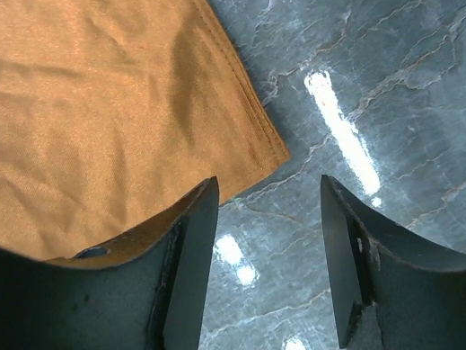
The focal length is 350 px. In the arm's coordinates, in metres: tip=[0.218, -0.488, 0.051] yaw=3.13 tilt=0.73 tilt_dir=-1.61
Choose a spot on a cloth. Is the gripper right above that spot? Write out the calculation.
Cloth: pixel (118, 100)
Going straight down, the gripper lands at: (267, 167)
Error right in the image ≈ -0.076 m
Error up in the image ≈ 0.036 m
Image right, in the arm's axes = (cos(yaw), sin(yaw)) = (cos(3.13), sin(3.13)) = (-1.000, 0.012)
Image up, in the arm's axes = (-sin(yaw), cos(yaw)) = (-0.012, -1.000)
Move = error right · image right + error up · image up = -0.076 · (-1.000, 0.012) + 0.036 · (-0.012, -1.000) = (0.076, -0.037) m
Target = tip + move = (0.218, -0.488) + (0.076, -0.037) = (0.294, -0.525) m
Length of the move = √(0.076² + (-0.037)²) = 0.085 m
Lined up (within 0.02 m)? 0.085 ≥ 0.02, so no
